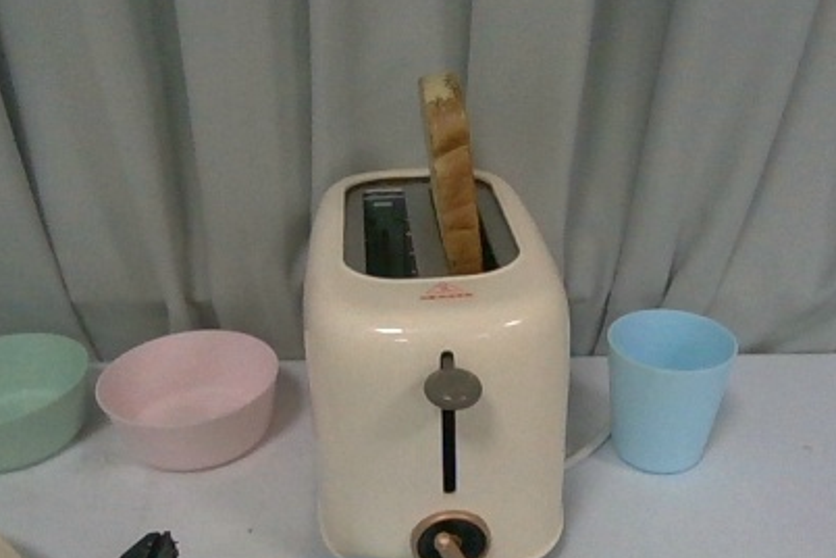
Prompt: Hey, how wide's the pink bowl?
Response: 11.2 centimeters

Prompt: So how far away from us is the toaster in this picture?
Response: 36.1 centimeters

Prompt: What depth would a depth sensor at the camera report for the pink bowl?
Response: 58.9 centimeters

